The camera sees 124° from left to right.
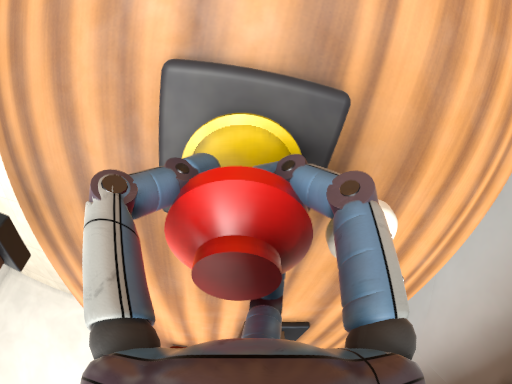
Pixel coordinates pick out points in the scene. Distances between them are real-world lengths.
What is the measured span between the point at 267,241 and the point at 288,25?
0.122 m

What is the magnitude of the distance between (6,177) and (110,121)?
193.3cm

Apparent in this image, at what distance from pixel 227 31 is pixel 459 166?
23.7 cm

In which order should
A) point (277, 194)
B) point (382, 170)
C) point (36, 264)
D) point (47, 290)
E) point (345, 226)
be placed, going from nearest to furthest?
1. point (345, 226)
2. point (277, 194)
3. point (382, 170)
4. point (36, 264)
5. point (47, 290)

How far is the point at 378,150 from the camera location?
0.545 feet

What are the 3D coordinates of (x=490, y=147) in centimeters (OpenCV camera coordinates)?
(24.7, -4.7, 15.9)

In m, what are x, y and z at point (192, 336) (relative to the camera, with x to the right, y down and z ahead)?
(-0.123, 0.281, 0.390)

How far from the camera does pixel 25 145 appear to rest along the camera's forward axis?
150 millimetres

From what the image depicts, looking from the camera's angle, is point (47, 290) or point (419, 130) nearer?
point (419, 130)

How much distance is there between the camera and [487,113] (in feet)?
0.453

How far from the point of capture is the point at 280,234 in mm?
90

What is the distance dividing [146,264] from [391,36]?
31.5 cm

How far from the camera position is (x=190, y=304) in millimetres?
303

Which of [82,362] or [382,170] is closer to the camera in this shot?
[382,170]

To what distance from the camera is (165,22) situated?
0.364 feet

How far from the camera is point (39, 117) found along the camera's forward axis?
136mm

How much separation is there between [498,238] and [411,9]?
1.237 ft

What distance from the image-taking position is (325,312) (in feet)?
1.078

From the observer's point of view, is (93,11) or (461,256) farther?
(461,256)

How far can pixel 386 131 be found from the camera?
15.6 centimetres

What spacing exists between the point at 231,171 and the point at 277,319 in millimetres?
80

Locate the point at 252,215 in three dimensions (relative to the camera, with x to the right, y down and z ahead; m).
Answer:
(-0.001, 0.008, 0.085)

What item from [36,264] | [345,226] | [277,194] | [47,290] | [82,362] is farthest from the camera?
[47,290]
